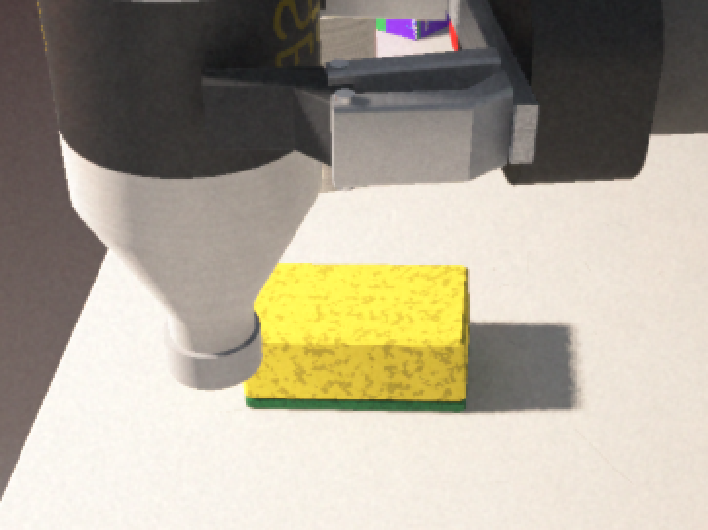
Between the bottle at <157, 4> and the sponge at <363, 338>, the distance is 10.9 in.
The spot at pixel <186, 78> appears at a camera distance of 10.6 in.
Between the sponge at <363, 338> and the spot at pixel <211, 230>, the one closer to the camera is the spot at pixel <211, 230>.
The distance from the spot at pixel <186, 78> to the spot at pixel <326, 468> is 10.6 in.
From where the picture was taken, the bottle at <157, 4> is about 10.2 in away.
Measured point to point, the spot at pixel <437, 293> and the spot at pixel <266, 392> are 3.7 in apart.
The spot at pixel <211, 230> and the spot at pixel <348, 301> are 9.9 in apart.
